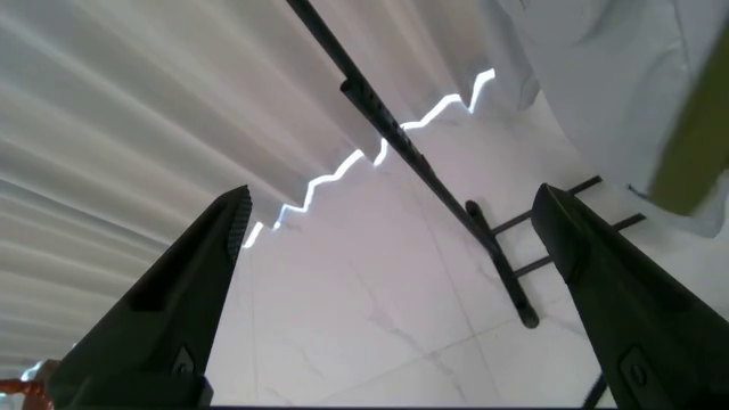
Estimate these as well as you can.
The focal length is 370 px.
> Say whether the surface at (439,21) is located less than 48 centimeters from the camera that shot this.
no
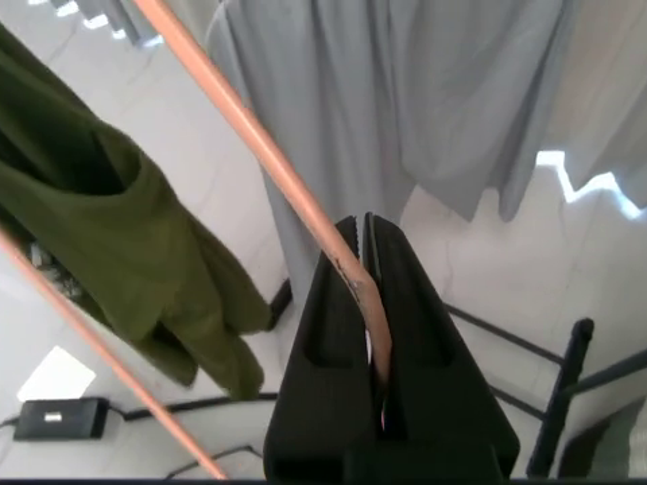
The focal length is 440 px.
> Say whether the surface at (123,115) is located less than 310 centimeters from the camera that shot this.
yes
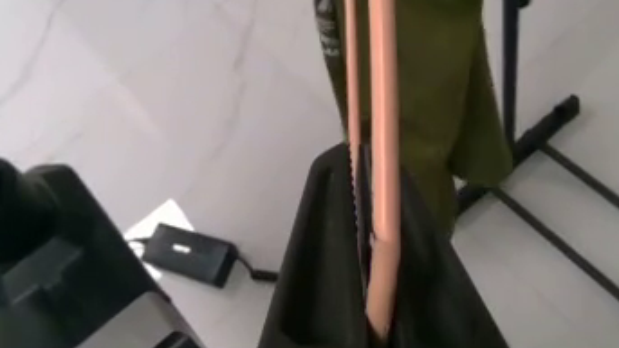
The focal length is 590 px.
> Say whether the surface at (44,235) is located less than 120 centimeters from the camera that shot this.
yes
